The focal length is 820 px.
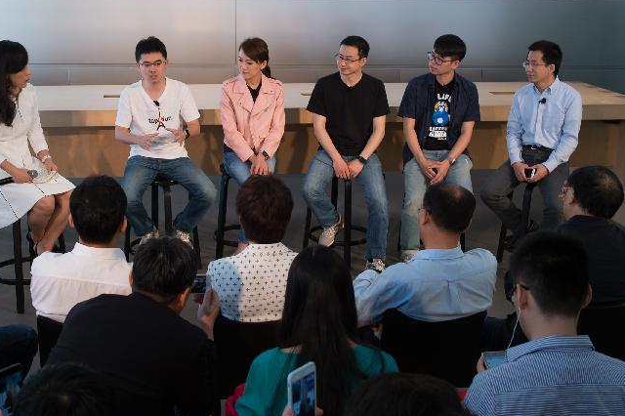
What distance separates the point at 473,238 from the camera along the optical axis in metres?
4.96

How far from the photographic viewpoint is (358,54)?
4.23m

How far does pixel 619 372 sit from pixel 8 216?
2.87 metres

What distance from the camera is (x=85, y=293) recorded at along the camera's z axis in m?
2.39

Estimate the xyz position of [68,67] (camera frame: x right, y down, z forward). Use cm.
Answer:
(-174, -100, 580)

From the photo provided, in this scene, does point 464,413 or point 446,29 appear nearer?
point 464,413

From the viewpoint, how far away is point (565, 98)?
4433 millimetres

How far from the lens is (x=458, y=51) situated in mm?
4282

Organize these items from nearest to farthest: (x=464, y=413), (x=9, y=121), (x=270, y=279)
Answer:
(x=464, y=413), (x=270, y=279), (x=9, y=121)

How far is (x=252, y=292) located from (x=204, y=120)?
2129 mm

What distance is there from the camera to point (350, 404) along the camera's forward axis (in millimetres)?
1322

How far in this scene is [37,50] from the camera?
225 inches

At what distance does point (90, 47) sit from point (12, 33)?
1.76ft

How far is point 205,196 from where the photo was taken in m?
4.18

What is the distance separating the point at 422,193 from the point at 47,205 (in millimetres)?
1907

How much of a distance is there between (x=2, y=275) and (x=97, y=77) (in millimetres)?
2105

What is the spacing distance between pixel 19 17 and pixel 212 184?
7.79 feet

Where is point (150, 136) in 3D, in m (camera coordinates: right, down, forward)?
(-0.82, -0.36, 4.13)

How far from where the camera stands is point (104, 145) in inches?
182

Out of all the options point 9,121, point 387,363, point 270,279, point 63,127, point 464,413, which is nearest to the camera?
point 464,413

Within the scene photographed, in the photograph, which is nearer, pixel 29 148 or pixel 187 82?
pixel 29 148

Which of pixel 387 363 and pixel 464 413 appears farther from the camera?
pixel 387 363

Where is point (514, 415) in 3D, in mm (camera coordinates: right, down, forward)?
(400, 412, 1668)
